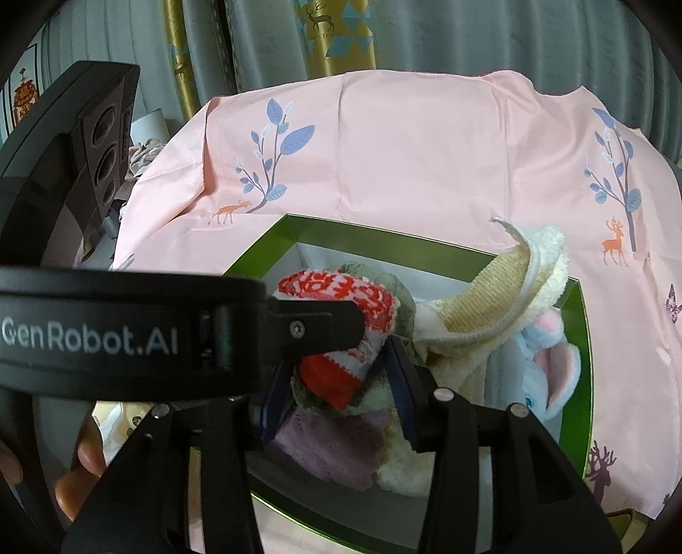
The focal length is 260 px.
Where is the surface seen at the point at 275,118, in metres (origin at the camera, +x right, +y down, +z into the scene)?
(-0.112, -0.267, 0.367)

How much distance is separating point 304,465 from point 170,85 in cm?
130.3

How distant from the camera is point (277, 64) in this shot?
627 mm

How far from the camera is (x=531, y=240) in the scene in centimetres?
9.6

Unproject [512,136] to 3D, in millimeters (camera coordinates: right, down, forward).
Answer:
(239, -200, 271)

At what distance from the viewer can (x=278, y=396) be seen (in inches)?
3.17

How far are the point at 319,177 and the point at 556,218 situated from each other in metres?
0.358

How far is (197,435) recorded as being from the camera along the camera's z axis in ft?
0.199

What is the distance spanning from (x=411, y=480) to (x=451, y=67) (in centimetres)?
87.6

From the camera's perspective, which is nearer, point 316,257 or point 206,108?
point 316,257

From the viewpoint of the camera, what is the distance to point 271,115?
36.7cm

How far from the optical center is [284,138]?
0.373 metres

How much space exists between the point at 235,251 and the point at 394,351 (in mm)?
283

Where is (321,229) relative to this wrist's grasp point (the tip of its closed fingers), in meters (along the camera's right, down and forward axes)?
(-0.021, -0.081, 0.106)

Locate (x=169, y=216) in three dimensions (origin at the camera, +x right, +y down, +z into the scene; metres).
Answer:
(-0.351, -0.126, 0.437)

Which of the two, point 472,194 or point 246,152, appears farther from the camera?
point 246,152

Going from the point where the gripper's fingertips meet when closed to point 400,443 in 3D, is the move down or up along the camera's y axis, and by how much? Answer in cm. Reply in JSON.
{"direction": "down", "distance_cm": 5.0}

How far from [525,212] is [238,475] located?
39.2 centimetres

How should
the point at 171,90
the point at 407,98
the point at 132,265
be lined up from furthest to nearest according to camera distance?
the point at 171,90 → the point at 132,265 → the point at 407,98

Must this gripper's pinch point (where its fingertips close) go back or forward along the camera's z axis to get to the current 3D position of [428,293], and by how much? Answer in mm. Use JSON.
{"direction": "forward", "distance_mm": 95}

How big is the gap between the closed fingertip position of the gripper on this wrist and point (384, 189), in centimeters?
28.0

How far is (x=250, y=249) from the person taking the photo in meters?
0.211

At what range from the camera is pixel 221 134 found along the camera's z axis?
1.320ft

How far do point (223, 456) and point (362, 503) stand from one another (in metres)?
0.128

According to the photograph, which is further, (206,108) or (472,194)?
(206,108)

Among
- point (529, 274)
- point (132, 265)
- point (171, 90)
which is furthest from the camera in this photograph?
point (171, 90)

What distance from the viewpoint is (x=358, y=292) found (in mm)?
110
